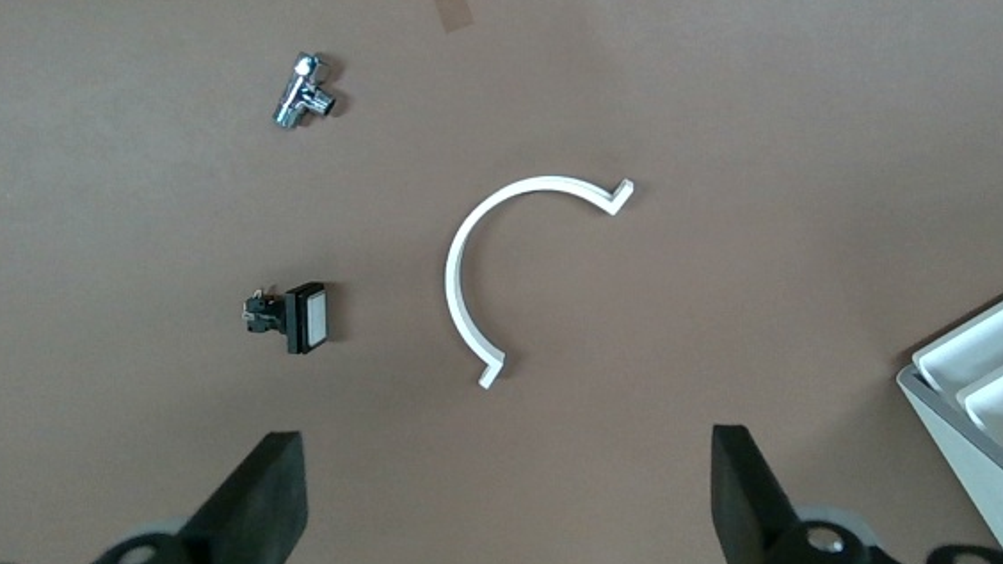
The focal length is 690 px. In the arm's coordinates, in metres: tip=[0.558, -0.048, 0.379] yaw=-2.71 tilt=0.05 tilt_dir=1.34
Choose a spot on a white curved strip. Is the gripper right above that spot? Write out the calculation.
White curved strip: at (610, 201)
Spot straight below the gripper: (557, 199)
Gap right in the image ≈ 0.042 m
Gap up in the image ≈ 0.000 m
Image right, in the arm's axes = (cos(yaw), sin(yaw)) = (cos(-2.71), sin(-2.71)) = (-0.908, -0.418)
Image up, in the arm's axes = (-sin(yaw), cos(yaw)) = (0.418, -0.908)
Move = gap right · image right + gap up · image up = 0.042 · (-0.908, -0.418) + 0.000 · (0.418, -0.908) = (-0.038, -0.018) m
Target = tip + move = (0.558, -0.048) + (-0.038, -0.018) = (0.520, -0.066) m
Length of the move = √((-0.038)² + (-0.018)²) = 0.042 m
Lined up (within 0.02 m)? 0.042 ≥ 0.02, so no
